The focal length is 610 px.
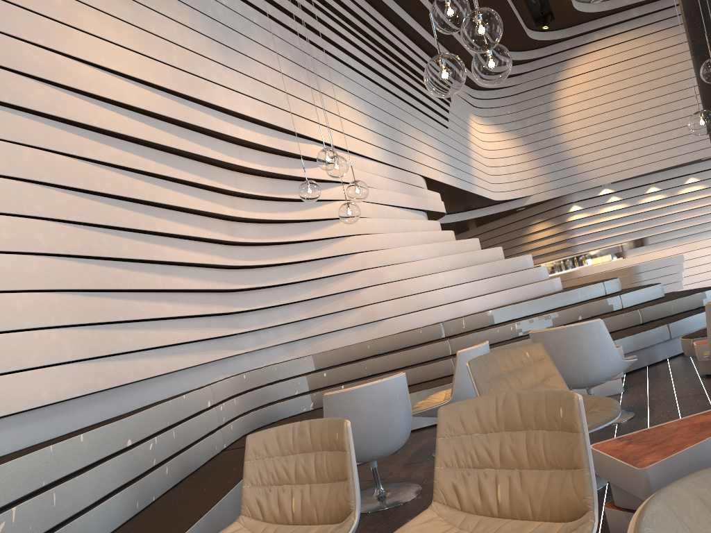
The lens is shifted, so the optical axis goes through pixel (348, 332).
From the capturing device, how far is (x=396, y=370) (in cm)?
622

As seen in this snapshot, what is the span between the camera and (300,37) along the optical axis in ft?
19.4

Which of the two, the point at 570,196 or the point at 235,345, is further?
the point at 570,196

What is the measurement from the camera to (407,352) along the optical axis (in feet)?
20.3

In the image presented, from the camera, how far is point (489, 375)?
3.57 metres

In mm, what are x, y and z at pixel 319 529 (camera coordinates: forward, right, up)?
(2403, -115, -774)

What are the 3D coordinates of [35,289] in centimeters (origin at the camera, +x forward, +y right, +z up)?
(289, -148, 21)

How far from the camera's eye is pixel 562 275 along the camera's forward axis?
46.4 ft

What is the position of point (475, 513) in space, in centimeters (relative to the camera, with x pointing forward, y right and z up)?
(213, 44, -63)

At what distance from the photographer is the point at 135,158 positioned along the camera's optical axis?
12.3 feet

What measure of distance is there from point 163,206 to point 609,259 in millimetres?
12399

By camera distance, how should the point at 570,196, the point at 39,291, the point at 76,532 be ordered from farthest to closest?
the point at 570,196
the point at 39,291
the point at 76,532

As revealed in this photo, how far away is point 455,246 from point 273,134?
296 cm

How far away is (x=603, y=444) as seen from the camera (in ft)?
8.66

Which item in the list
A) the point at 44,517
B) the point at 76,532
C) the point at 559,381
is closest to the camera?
the point at 44,517

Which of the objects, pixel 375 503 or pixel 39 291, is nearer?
pixel 39 291

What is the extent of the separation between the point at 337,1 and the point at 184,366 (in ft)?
17.0

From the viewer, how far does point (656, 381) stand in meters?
5.41

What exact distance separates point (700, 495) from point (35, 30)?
355 centimetres

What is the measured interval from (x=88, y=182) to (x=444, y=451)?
8.07ft

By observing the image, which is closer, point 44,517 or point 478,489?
point 478,489

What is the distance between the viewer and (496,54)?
252 centimetres

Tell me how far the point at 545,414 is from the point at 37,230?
97.7 inches
